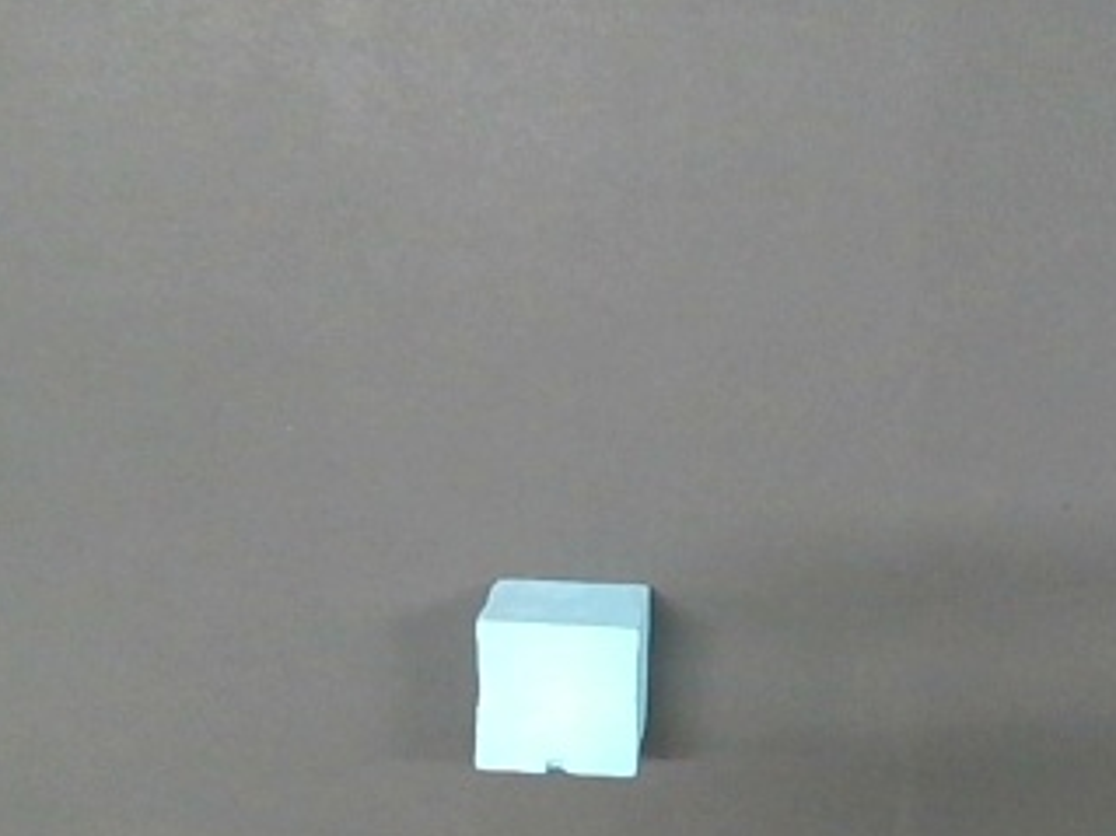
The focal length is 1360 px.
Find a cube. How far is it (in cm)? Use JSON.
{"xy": [558, 676], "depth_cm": 49.2}
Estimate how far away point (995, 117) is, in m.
0.503
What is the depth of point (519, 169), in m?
0.511
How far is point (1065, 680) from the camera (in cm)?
56.2
